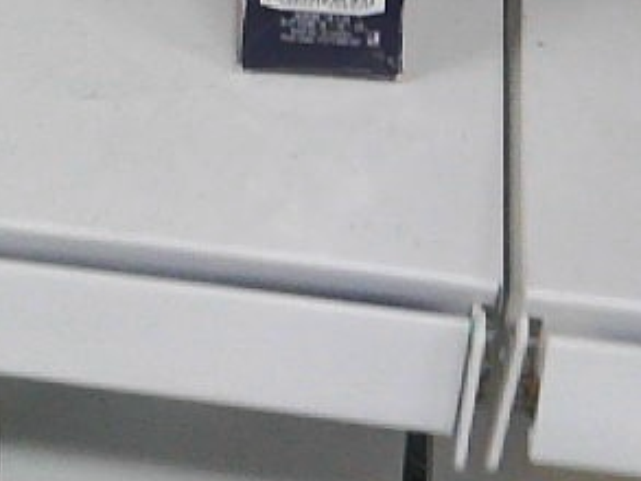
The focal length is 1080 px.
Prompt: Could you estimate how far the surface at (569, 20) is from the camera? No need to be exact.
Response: 30 centimetres.

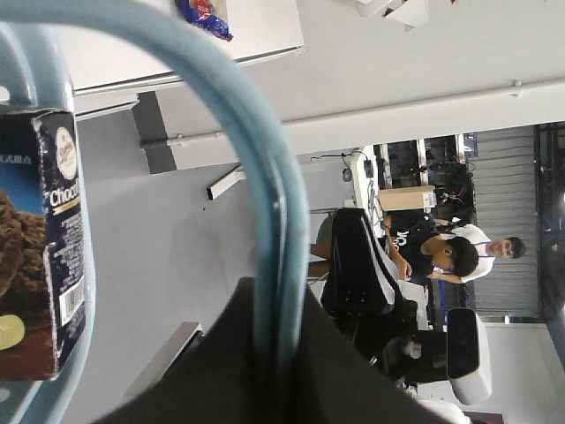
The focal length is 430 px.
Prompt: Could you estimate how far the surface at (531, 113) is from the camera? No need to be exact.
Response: 119 centimetres.

